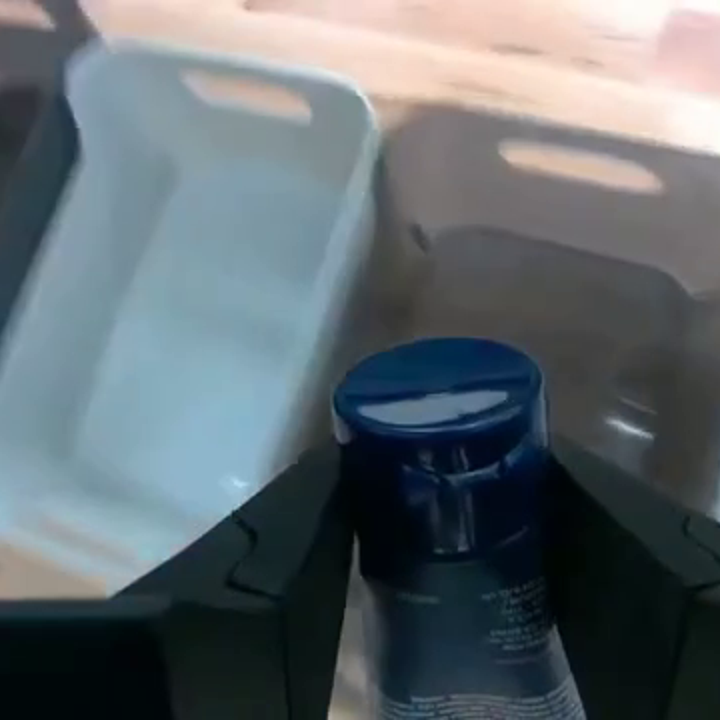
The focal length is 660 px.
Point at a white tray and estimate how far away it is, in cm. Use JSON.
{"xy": [125, 429], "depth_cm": 31.5}
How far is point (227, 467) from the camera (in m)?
0.30
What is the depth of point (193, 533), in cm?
29.7
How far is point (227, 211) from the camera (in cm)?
32.7
